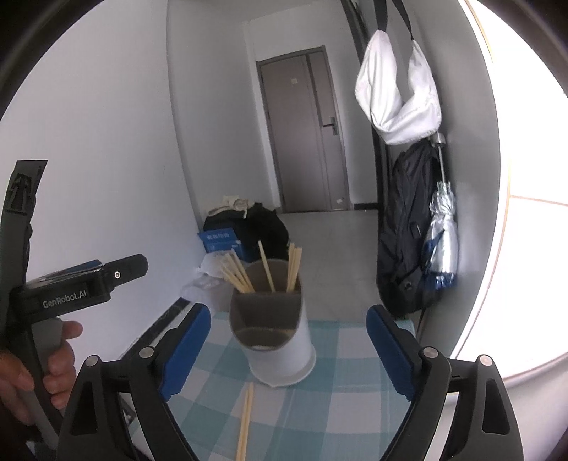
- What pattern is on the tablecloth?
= Checkered
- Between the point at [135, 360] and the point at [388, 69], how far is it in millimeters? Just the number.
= 602
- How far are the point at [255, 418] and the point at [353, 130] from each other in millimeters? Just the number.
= 2477
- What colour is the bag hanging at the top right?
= The bag is white.
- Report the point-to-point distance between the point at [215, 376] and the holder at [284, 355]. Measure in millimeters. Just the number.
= 166
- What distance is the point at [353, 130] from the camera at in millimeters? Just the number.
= 2073
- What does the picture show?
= A gripper faces a cup-like container of wooden sticks on a checkered surface, with more sticks lying in front, bags hanging on the right and a door in the background.
